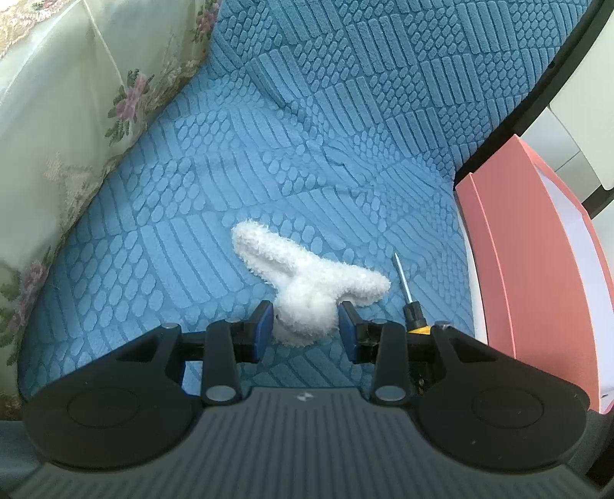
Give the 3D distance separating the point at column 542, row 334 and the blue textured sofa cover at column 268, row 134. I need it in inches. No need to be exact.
12
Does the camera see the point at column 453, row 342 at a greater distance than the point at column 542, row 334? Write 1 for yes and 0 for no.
0
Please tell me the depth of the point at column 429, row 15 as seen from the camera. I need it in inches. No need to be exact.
8
